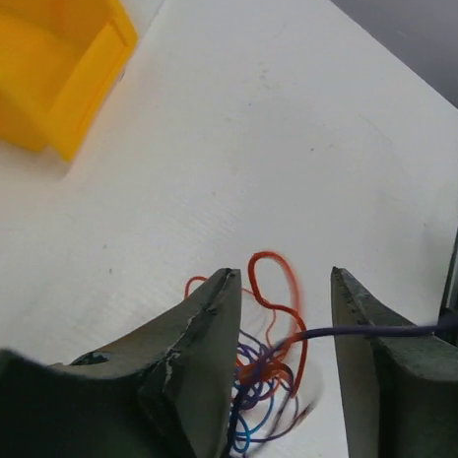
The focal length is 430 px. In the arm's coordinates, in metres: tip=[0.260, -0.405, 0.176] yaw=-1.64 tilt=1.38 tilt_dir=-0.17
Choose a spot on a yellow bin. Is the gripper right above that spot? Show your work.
Yellow bin: at (0, 86)
Spot straight below the gripper: (164, 354)
Error right in the picture ≈ -0.121 m
Error up in the picture ≈ 0.116 m
Picture right, in the arm's axes = (cos(yaw), sin(yaw)) = (cos(-1.64), sin(-1.64)) = (-0.069, -0.998)
Picture up, in the arm's axes = (-sin(yaw), cos(yaw)) = (0.998, -0.069)
Move = error right × picture right + error up × picture up = -0.121 × (-0.069, -0.998) + 0.116 × (0.998, -0.069) = (0.124, 0.113) m
Goal = tip + move = (0.260, -0.405) + (0.124, 0.113) = (0.384, -0.292) m
Distance to move = √(0.124² + 0.113²) = 0.168 m
Lined up (within 0.02 m)? 0.168 ≥ 0.02, so no
